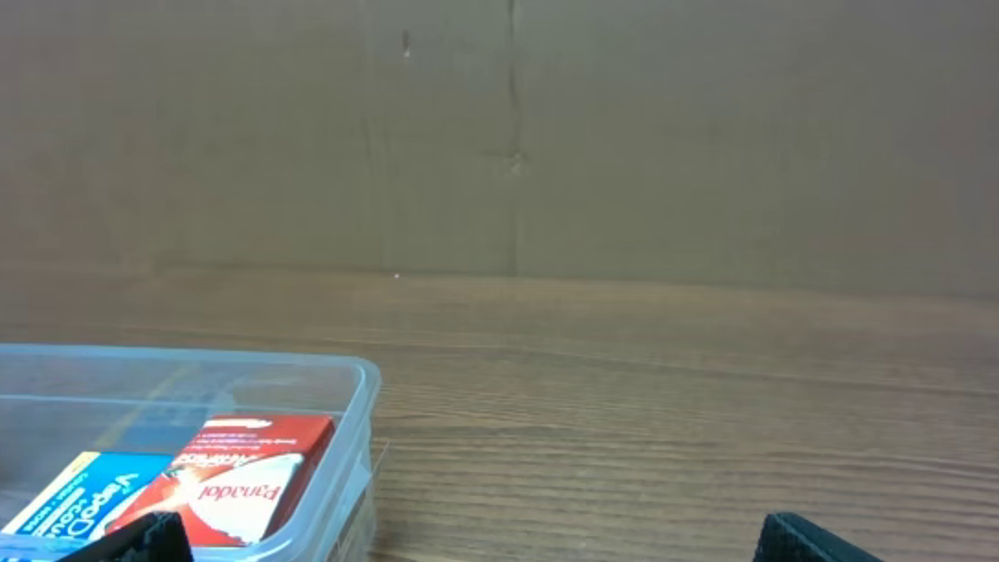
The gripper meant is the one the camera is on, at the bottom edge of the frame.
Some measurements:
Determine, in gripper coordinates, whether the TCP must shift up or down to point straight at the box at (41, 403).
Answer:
Down.
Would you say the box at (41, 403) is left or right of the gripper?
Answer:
left
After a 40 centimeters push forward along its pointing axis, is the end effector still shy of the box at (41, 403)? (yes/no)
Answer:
No.
